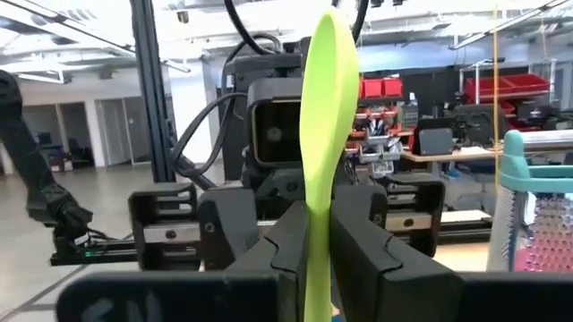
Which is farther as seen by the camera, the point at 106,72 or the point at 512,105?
the point at 106,72

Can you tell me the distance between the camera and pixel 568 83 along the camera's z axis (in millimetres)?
3884

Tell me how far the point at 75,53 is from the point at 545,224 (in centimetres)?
509.2

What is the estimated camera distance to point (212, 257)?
0.15m

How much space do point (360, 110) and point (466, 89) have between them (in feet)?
8.48

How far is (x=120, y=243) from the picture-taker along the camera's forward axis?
2.193 feet

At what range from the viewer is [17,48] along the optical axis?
361.5 centimetres

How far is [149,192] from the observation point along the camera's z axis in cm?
16.0

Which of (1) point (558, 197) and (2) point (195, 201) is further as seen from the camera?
(1) point (558, 197)

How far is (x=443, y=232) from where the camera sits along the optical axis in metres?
0.59

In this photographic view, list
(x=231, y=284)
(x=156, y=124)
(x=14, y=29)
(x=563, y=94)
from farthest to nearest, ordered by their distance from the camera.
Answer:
(x=563, y=94) → (x=14, y=29) → (x=156, y=124) → (x=231, y=284)

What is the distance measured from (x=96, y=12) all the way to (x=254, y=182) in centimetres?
405.8

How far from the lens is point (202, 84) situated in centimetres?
395.4

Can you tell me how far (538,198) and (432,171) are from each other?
209.6 cm

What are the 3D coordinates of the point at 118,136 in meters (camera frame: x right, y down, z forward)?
(-2.591, -0.374, 4.370)

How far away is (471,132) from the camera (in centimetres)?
221.3

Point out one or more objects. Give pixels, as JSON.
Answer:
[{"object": "spoon", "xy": [324, 125]}]

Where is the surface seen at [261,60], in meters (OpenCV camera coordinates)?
(-0.021, -0.080, 0.229)
